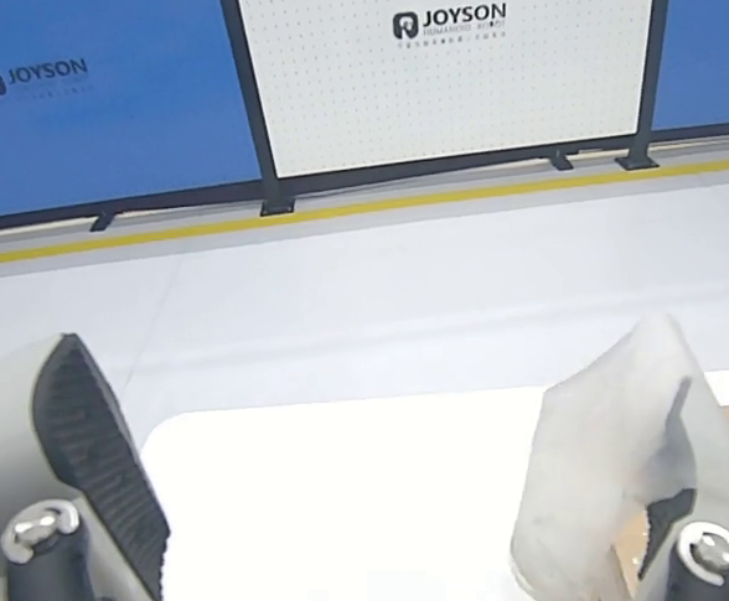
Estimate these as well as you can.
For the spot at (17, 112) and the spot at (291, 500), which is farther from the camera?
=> That's the spot at (17, 112).
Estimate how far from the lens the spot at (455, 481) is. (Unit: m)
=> Close to 0.44 metres.
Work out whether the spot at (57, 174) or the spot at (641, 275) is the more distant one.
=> The spot at (57, 174) is deeper.
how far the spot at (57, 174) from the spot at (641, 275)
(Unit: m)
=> Just about 2.19 metres.
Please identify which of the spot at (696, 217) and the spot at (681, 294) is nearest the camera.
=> Closer: the spot at (681, 294)
